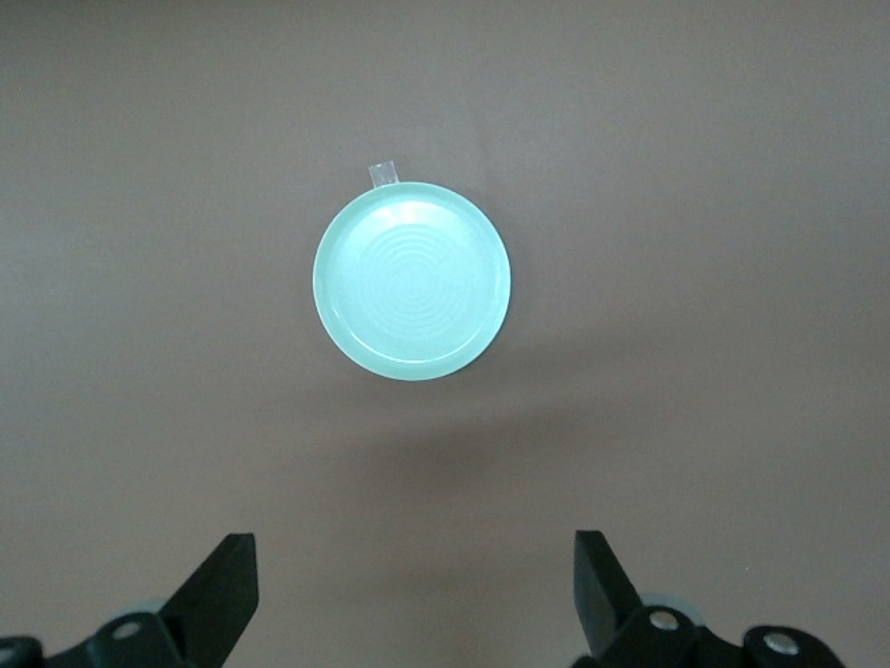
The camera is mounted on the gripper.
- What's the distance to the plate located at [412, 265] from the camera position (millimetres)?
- About 512 mm.
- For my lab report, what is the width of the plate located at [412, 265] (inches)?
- About 7.3 in.
